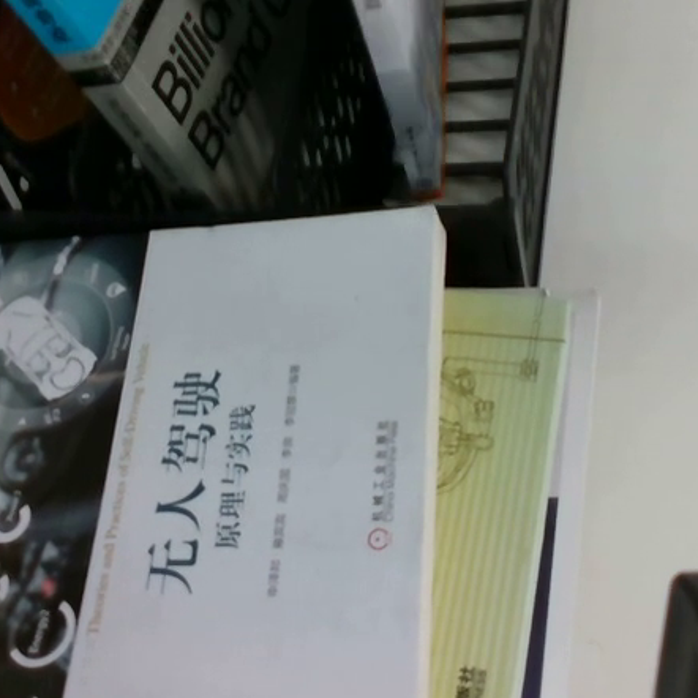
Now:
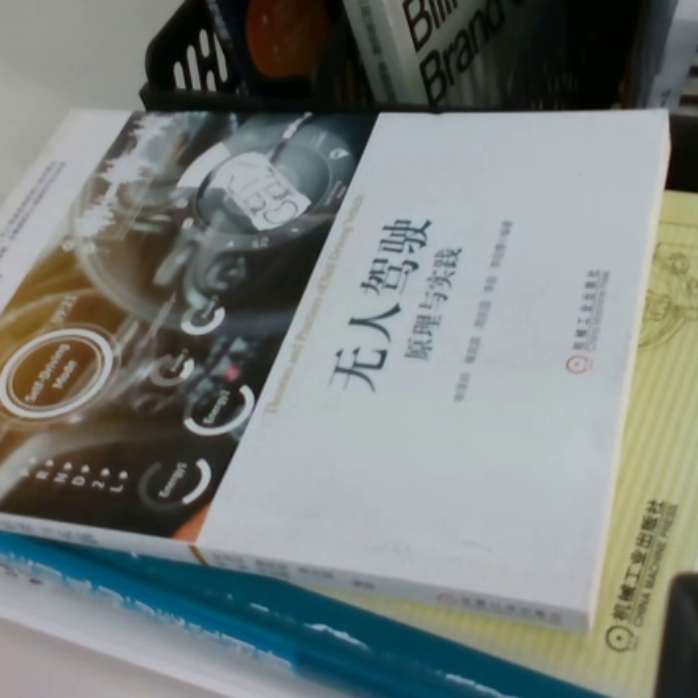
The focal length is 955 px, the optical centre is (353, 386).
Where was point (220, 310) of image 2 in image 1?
[25, 508]
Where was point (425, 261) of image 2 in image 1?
[221, 424]
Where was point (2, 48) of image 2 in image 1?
out of view
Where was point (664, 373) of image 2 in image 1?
[462, 518]
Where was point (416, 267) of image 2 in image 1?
[213, 433]
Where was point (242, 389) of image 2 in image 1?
[61, 606]
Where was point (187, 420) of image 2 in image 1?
[12, 652]
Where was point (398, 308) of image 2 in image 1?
[202, 487]
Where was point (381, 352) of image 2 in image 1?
[192, 544]
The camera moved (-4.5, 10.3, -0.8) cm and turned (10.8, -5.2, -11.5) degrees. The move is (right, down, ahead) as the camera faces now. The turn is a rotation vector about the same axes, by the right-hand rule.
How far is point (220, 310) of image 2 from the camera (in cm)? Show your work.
Match in image 1: (25, 508)
Lens distortion: small
Corrected for the turn = (25, 508) rotated by (-10.8, 5.2, 11.5) degrees = (73, 629)
Parallax in y = 629 − 310 = 319 px
Pixels from centre = 629 − 386 = 243 px
Depth = (focal length × move down − pixels from centre × move ahead) / parallax = (955 × 10.3 − 243 × (-0.8)) / 319 = (9836.5 − (-194.4)) / 319 = 10030.9 / 319 = 31.4 cm
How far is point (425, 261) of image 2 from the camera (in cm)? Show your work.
Match in image 1: (221, 424)
Lens distortion: small
Corrected for the turn = (221, 424) rotated by (-10.8, 5.2, 11.5) degrees = (283, 586)
Parallax in y = 586 − 261 = 325 px
Pixels from centre = 586 − 386 = 200 px
Depth = (focal length × move down − pixels from centre × move ahead) / parallax = (955 × 10.3 − 200 × (-0.8)) / 325 = (9836.5 − (-160)) / 325 = 9996.5 / 325 = 30.8 cm
